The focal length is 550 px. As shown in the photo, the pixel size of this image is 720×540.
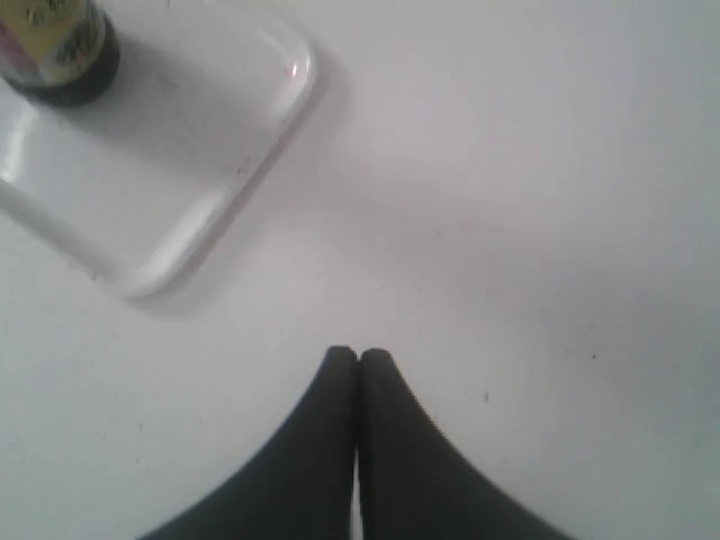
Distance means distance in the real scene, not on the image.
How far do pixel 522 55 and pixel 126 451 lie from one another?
1.155ft

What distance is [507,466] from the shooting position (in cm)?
33.4

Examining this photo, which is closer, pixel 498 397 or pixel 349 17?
pixel 498 397

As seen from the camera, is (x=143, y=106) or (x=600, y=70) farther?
(x=600, y=70)

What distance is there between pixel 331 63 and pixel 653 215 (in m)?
0.238

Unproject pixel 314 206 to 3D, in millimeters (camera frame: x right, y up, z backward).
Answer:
(-28, 24, -349)

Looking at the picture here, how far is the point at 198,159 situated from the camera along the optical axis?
0.343 metres

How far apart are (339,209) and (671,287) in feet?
0.738

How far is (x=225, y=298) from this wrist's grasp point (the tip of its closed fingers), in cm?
22.6

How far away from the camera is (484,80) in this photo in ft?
1.239

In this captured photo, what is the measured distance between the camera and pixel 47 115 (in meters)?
0.335

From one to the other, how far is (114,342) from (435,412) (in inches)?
7.58

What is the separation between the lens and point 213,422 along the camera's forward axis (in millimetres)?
319

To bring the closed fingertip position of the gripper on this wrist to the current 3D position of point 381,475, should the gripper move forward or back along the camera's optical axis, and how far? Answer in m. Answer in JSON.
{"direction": "back", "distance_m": 0.047}

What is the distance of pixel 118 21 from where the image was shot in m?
0.349

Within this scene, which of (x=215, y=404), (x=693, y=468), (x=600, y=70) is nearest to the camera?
(x=215, y=404)

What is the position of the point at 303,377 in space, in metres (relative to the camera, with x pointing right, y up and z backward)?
(-0.033, -0.078, -0.329)

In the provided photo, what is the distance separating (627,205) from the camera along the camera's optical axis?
0.375 metres

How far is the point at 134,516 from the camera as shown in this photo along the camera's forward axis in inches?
12.01

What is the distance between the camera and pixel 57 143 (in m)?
0.334

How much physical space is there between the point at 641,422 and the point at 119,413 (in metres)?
0.314

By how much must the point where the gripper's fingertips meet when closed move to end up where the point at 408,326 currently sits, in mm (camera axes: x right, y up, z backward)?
(32, -19, -223)

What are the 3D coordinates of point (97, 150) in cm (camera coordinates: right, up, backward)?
(-15.7, 5.7, -33.6)

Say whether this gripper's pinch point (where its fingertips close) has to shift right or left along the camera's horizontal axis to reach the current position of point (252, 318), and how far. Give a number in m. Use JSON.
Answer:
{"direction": "left", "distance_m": 0.063}

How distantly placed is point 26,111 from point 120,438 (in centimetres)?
20.0

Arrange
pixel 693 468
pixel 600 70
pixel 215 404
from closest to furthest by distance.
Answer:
pixel 215 404 → pixel 693 468 → pixel 600 70
